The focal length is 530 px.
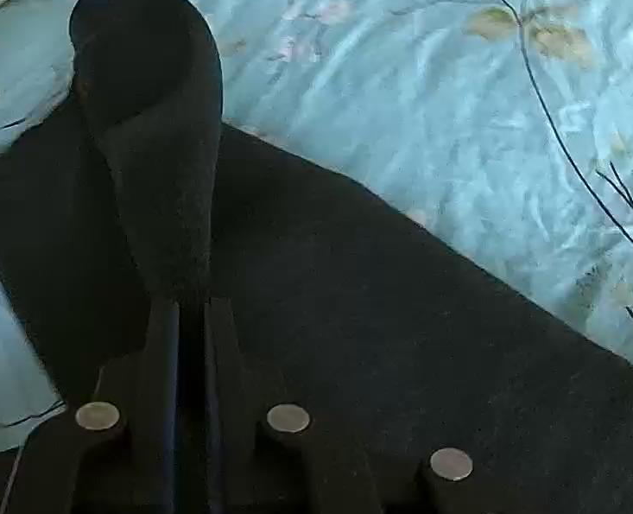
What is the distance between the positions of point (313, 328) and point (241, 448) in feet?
0.304

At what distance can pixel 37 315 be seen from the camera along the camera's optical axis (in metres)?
0.235

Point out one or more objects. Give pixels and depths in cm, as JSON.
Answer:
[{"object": "black pants", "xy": [408, 341], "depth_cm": 16.2}, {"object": "light blue floral bedspread", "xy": [580, 22], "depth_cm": 25.5}]

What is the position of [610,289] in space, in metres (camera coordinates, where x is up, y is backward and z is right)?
(-0.016, -0.180, 0.113)

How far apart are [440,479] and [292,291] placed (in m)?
0.111

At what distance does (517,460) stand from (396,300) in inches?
2.56

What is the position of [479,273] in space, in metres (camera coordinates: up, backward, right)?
(-0.007, -0.172, 0.055)

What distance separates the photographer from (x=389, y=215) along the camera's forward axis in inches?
7.57

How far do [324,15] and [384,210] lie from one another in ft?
0.657

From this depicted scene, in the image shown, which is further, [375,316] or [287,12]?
[287,12]

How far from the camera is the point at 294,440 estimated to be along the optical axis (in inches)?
3.04

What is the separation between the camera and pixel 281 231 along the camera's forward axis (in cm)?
19.4

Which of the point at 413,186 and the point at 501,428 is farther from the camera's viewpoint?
the point at 413,186

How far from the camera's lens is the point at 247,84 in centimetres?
31.8

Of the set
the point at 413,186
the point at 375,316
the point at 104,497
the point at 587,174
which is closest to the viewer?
the point at 104,497

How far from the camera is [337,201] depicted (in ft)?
0.653

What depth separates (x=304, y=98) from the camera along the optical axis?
29.4 centimetres

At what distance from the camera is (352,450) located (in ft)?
0.250
